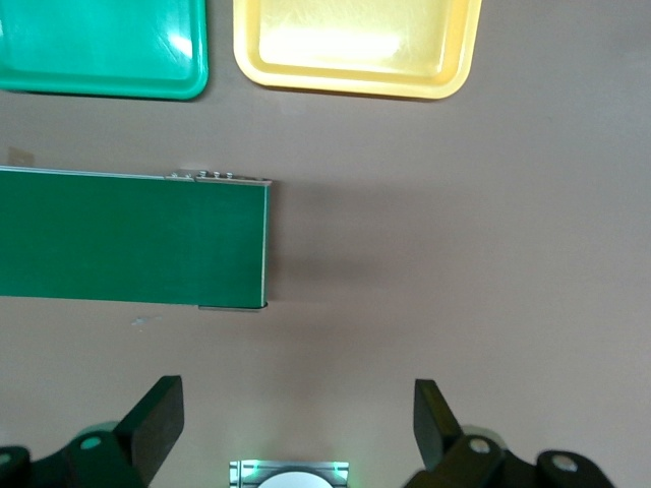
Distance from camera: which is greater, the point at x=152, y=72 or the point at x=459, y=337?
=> The point at x=459, y=337, it's more distant.
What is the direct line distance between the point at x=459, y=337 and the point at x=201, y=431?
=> Around 43.0 centimeters.
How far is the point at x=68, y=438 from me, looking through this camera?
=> The depth is 61.5 centimeters.
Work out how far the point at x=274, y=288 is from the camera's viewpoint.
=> 54.9 centimeters, roughly.
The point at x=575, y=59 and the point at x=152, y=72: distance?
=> Roughly 50.4 centimeters.
